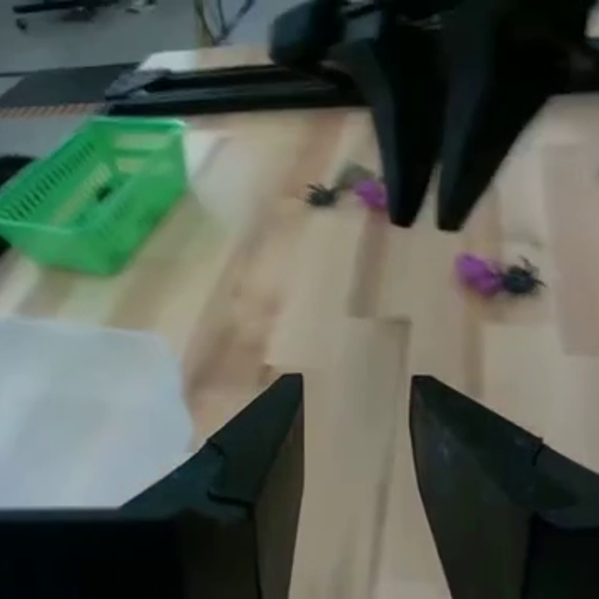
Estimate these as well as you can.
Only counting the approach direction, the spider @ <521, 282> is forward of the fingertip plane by 23 cm.
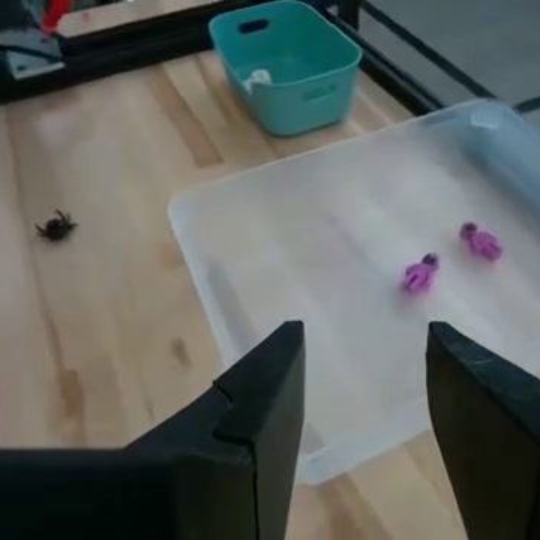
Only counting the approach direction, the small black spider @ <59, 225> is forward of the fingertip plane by 27 cm.
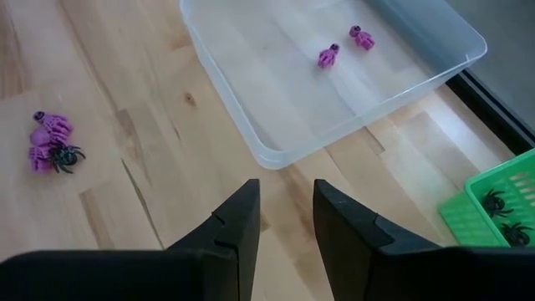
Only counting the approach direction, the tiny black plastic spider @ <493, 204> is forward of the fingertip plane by 13 cm.
